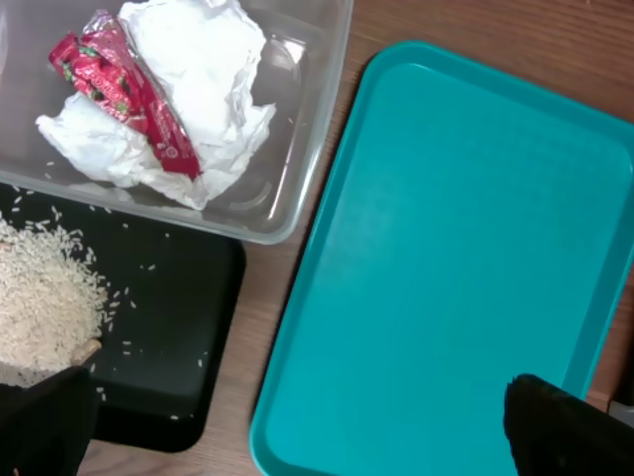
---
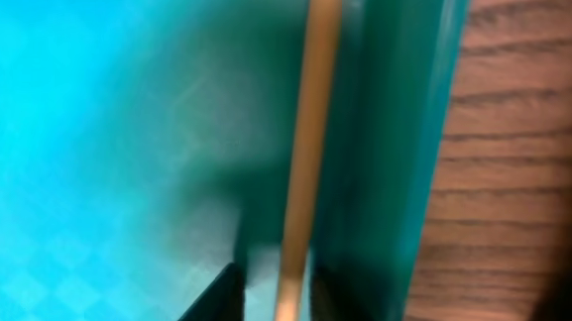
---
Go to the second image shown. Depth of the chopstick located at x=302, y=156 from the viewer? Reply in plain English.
The range from the camera to the chopstick located at x=302, y=156 is 77mm.

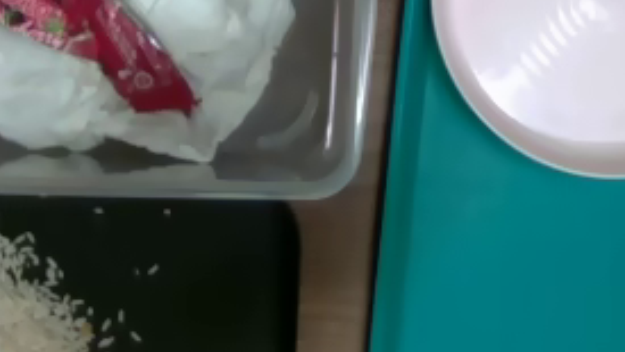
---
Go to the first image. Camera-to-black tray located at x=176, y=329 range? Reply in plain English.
The depth at the black tray located at x=176, y=329 is 370mm.

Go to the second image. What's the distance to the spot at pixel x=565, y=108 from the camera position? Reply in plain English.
The distance from the camera to the spot at pixel x=565, y=108 is 81mm.

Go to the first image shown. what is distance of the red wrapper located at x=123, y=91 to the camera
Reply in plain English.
The depth of the red wrapper located at x=123, y=91 is 327mm.

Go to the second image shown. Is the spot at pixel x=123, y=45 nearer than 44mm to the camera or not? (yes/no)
No

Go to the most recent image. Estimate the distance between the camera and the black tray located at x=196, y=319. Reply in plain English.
The camera sees the black tray located at x=196, y=319 at a depth of 396mm.

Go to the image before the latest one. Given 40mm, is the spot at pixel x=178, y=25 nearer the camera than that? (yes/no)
No

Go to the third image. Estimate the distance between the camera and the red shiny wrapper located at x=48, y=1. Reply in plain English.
Measured from the camera, the red shiny wrapper located at x=48, y=1 is 355mm away.

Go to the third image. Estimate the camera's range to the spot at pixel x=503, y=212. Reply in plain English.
Along the camera's viewing axis, the spot at pixel x=503, y=212 is 389mm out.

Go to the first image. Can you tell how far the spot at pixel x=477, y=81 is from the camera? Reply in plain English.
The spot at pixel x=477, y=81 has a depth from the camera of 397mm.

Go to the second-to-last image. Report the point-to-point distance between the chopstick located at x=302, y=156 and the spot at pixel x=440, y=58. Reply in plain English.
Straight-line distance, the chopstick located at x=302, y=156 to the spot at pixel x=440, y=58: 35mm.

